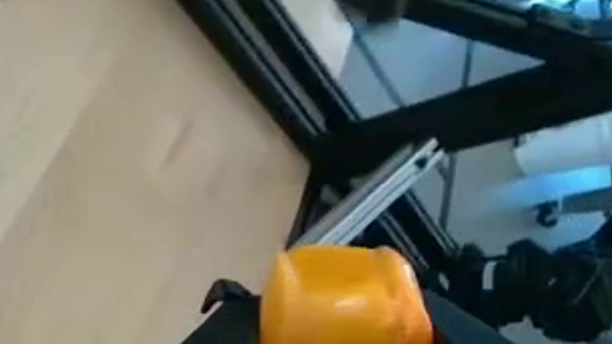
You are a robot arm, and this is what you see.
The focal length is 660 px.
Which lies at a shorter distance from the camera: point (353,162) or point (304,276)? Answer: point (304,276)
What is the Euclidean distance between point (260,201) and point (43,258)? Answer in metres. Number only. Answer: 0.184
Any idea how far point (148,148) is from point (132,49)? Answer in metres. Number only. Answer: 0.062
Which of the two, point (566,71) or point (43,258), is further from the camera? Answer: point (566,71)
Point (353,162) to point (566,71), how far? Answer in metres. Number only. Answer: 0.176
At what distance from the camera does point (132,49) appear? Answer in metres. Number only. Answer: 0.398
